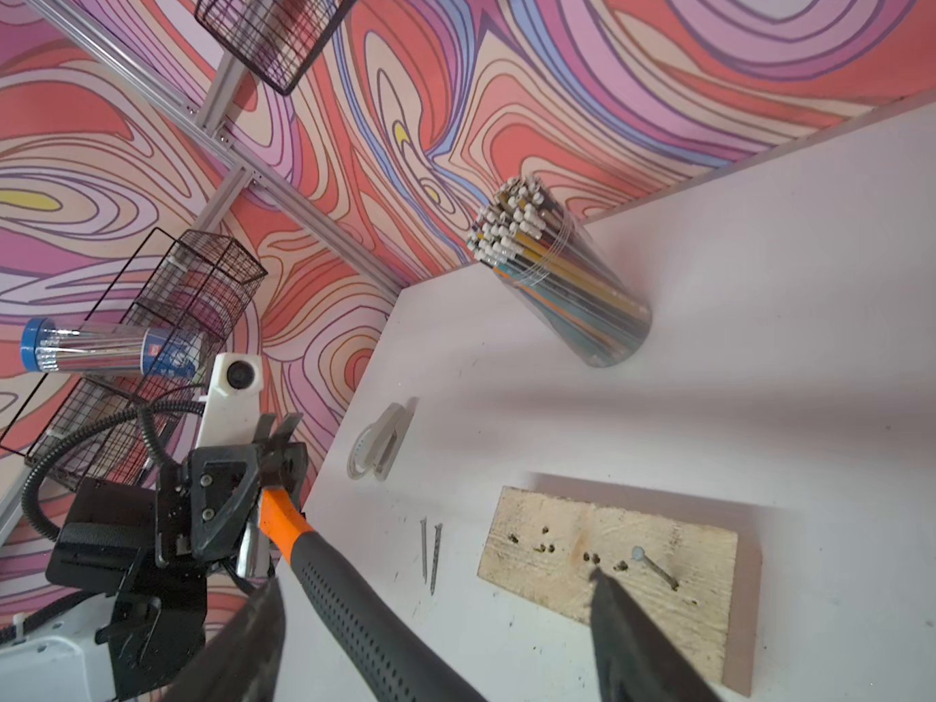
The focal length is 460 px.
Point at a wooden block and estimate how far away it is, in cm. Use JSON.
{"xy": [692, 551], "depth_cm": 29.3}
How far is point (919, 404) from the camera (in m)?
0.280
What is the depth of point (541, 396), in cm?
52.2
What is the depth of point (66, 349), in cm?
57.9
